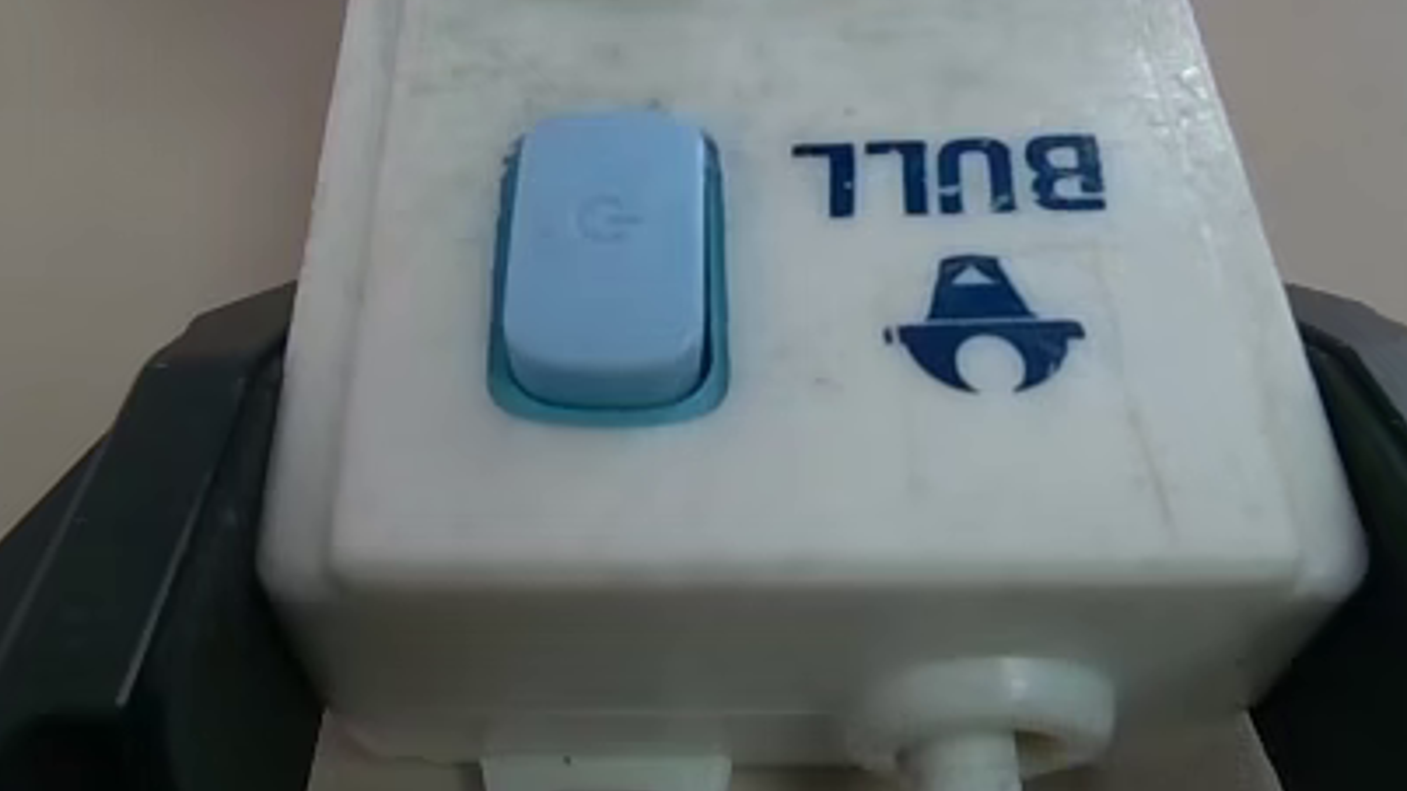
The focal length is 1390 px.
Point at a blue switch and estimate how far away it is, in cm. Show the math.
Location: (603, 271)
Edges: (495, 266), (726, 266)
Size in pixels = 726 - 495 = 231 px
Physical size ~ 1.3 cm
Depth = focal length * physical size / size in pixels = 1390 * 1.3 / 231 = 7.8 cm
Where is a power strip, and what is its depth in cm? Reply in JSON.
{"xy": [1093, 418], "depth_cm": 7.4}
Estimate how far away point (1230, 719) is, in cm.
8.1
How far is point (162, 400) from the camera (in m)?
0.076
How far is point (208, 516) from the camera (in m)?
0.068
